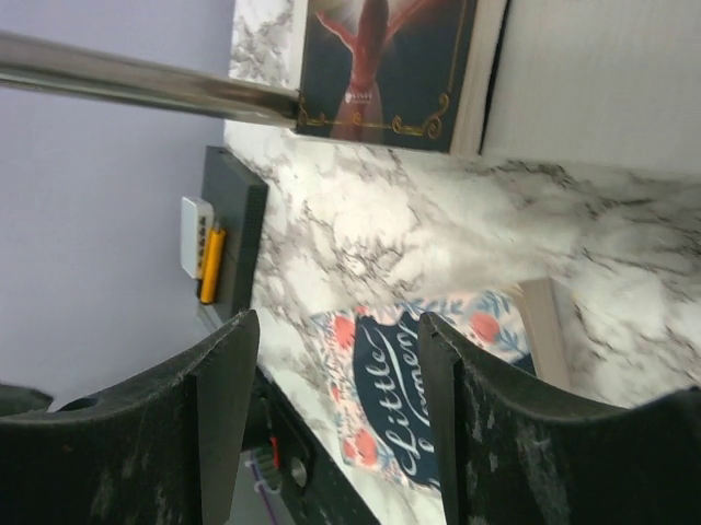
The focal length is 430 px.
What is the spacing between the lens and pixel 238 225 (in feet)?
1.65

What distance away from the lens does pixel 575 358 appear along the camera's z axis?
0.21m

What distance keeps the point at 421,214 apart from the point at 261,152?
0.27 metres

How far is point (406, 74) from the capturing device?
0.610 ft

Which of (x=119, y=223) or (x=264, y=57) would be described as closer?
(x=264, y=57)

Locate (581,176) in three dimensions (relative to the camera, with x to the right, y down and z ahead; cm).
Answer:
(11.0, -4.3, 20.7)

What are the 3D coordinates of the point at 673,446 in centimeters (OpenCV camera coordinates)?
(2.5, 1.4, 3.3)

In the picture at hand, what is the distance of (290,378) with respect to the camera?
47.2cm

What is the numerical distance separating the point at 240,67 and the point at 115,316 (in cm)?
41.7

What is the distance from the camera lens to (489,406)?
7.0 cm

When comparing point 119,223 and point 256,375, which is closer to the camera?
point 256,375

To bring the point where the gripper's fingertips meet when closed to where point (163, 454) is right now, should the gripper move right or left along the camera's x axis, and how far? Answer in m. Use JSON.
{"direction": "left", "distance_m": 0.027}

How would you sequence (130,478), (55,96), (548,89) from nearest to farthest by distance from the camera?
(130,478), (548,89), (55,96)

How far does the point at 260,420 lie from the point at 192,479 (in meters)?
0.43

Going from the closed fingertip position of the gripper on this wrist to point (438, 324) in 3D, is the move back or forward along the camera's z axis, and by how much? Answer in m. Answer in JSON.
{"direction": "back", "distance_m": 0.022}

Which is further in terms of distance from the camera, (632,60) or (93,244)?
(93,244)

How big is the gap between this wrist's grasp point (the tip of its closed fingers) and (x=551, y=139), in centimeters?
10.0

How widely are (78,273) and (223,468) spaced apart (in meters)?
0.61

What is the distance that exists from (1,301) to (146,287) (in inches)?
6.99

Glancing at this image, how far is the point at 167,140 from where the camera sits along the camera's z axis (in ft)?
1.95

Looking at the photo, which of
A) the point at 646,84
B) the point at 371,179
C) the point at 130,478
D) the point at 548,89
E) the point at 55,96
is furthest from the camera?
the point at 55,96

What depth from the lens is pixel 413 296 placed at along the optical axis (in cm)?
30.6

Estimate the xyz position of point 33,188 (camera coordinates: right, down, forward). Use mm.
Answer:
(-403, -97, 532)

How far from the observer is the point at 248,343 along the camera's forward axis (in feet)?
0.43

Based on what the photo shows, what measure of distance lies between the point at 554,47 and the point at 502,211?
106 mm

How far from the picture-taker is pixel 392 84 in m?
0.19

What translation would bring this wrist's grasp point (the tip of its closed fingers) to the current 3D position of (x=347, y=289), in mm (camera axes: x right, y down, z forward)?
(0, 1, 223)
